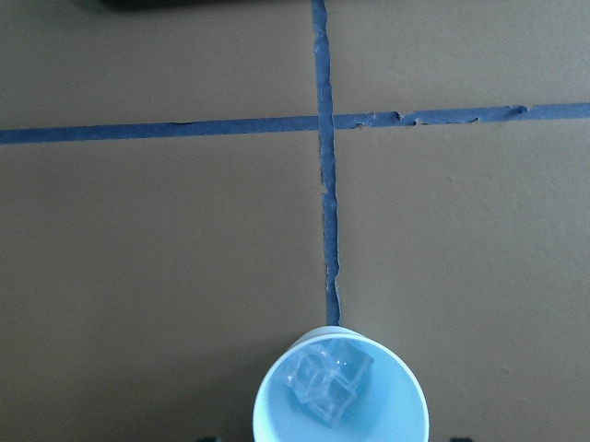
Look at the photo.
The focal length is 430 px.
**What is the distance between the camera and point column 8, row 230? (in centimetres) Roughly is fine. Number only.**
28

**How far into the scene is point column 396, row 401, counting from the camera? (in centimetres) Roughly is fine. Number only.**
23

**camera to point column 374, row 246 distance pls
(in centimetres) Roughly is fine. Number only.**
28

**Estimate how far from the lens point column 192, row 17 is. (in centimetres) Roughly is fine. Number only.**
29

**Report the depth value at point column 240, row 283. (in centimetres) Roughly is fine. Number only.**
28

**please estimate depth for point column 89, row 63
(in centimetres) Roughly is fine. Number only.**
29

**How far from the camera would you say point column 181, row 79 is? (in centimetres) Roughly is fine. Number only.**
29

